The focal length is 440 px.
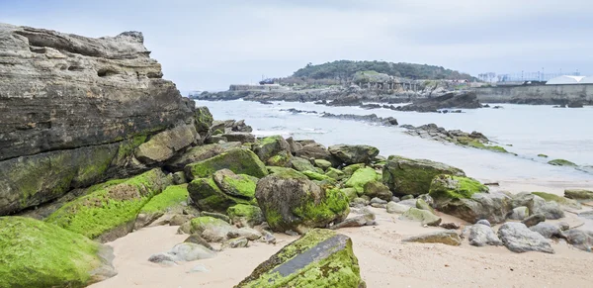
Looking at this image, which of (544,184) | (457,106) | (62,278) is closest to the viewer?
(62,278)

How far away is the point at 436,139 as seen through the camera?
25.0m

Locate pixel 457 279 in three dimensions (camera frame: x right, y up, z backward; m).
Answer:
(1.72, -1.45, -4.76)

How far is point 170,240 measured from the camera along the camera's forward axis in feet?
20.3

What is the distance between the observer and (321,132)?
30.6 metres

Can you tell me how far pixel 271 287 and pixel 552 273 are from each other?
3.62 m

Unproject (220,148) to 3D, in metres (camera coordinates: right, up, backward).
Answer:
(-1.80, -0.12, -10.59)

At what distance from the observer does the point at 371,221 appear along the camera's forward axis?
7.34 m

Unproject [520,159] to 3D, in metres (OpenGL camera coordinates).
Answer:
(8.79, -0.62, -17.41)

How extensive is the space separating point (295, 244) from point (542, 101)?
72.2m

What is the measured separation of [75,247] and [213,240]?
175cm

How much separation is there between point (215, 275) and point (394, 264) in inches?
80.5

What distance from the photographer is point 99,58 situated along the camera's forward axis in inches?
328

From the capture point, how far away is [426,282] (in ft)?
15.1

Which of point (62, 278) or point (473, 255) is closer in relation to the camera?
point (62, 278)

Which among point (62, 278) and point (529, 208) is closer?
point (62, 278)

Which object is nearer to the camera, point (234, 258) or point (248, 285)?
point (248, 285)

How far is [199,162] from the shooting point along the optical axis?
926 centimetres

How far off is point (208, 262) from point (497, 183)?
957 centimetres

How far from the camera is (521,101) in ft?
230

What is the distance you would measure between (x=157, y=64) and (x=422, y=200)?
632cm

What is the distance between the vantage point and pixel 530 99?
224ft

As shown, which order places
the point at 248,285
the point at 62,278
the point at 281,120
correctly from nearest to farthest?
the point at 248,285 → the point at 62,278 → the point at 281,120
